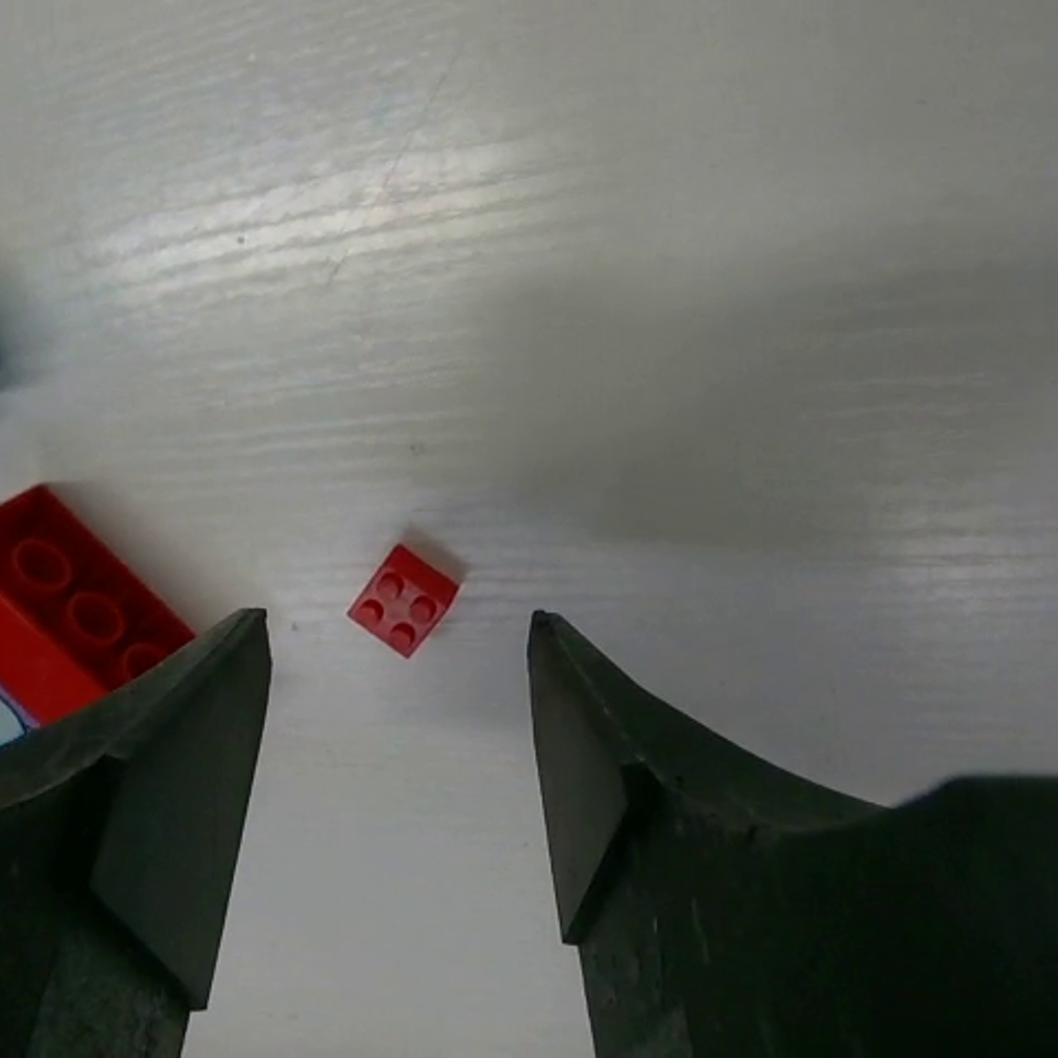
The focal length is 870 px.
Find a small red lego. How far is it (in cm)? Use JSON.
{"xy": [406, 596], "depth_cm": 17.4}
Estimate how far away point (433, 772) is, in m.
0.199
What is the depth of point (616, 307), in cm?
15.0
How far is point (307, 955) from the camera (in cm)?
23.3
